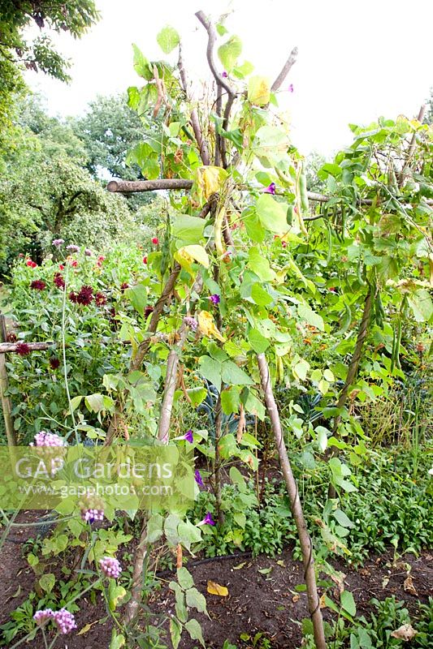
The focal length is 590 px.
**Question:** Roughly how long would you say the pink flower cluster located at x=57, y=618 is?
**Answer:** Around 60 millimeters, longest side.

